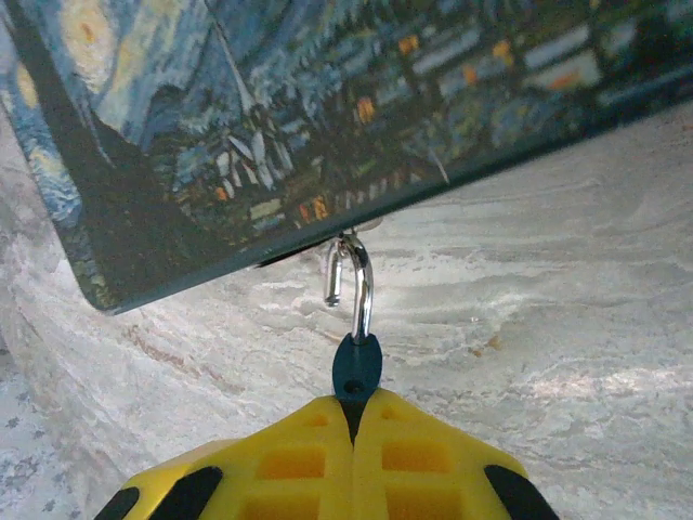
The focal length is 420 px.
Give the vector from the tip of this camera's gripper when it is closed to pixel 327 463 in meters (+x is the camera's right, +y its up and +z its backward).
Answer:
(-0.004, 0.004, 0.027)

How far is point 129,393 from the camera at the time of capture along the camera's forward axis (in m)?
0.322

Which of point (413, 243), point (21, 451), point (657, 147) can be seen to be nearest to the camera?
point (657, 147)

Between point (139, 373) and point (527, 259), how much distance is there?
281mm

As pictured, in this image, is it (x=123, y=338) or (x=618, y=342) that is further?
(x=123, y=338)

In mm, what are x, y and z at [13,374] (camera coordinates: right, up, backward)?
(-432, -147, -541)

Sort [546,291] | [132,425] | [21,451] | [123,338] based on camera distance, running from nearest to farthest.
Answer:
1. [546,291]
2. [123,338]
3. [132,425]
4. [21,451]

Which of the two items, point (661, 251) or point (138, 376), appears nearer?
point (661, 251)

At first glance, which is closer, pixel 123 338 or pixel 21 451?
pixel 123 338

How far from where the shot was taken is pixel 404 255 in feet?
0.490

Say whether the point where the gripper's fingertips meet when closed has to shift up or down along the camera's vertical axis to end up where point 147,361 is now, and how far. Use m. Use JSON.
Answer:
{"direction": "down", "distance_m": 0.034}

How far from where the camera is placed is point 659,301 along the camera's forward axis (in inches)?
4.29

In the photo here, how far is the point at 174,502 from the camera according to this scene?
0.184ft

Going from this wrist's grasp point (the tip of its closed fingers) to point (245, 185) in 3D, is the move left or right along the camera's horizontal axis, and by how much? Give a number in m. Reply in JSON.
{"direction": "left", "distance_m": 0.023}

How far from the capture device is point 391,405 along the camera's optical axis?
0.086 metres

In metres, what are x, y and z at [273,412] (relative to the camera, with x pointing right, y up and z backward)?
(-0.039, -0.079, -0.220)

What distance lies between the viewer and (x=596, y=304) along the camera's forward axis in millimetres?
118

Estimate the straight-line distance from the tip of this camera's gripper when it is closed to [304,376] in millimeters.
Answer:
108

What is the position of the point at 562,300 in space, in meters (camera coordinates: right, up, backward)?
(0.063, -0.012, -0.123)

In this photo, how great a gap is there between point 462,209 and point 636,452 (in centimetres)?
8.7

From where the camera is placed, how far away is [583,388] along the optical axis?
126 mm

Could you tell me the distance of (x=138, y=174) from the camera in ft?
0.338

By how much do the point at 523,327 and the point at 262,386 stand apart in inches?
5.50

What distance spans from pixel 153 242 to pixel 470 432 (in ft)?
0.409

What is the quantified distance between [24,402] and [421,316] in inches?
24.17

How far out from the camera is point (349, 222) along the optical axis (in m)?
0.083
